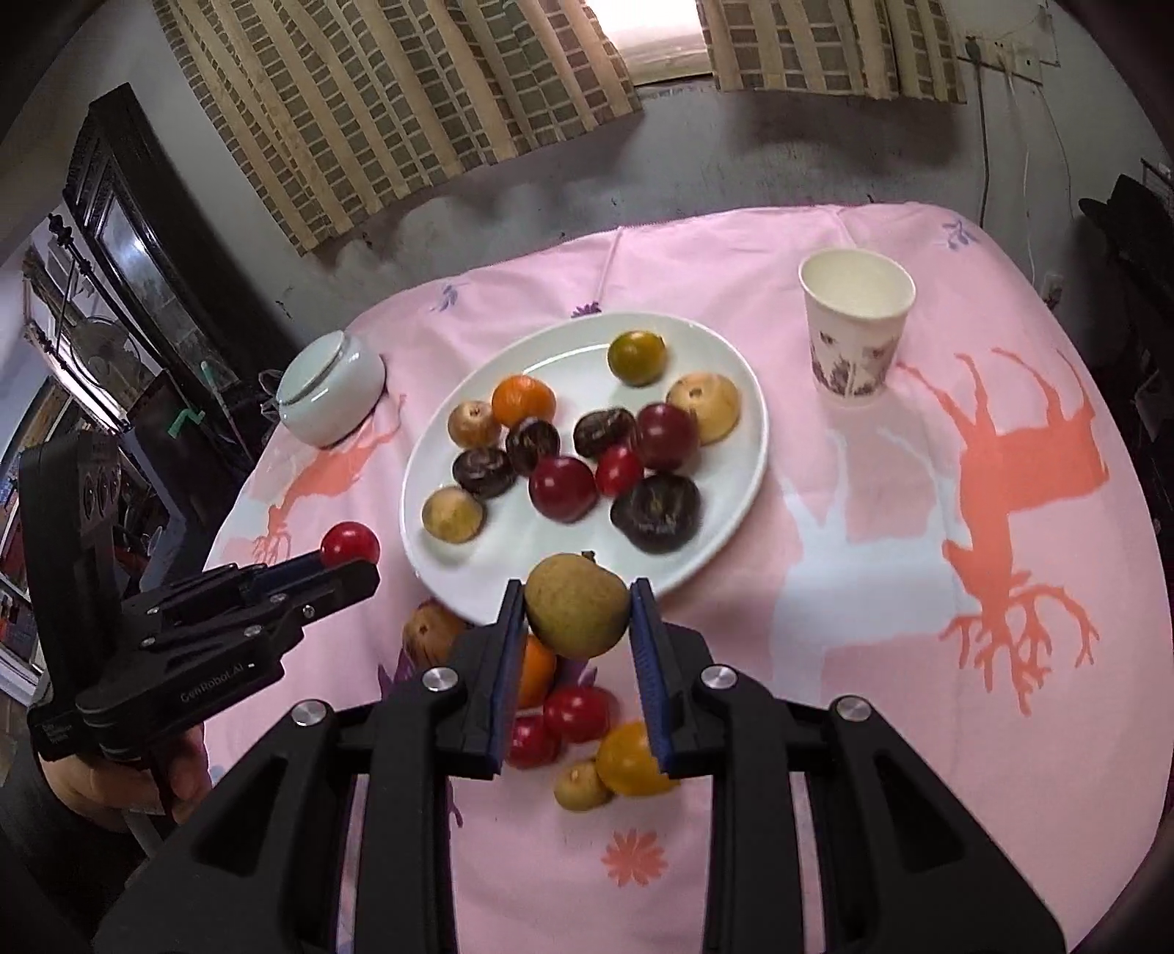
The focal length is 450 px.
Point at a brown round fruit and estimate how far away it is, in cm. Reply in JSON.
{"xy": [711, 395], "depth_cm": 25.7}
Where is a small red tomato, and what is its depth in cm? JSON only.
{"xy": [348, 541], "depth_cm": 18.1}
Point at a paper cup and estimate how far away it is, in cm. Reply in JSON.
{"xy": [862, 296], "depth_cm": 22.9}
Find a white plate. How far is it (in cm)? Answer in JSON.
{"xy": [564, 356], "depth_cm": 35.9}
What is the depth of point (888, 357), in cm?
21.5
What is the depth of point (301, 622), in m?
0.144
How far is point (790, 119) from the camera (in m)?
0.583
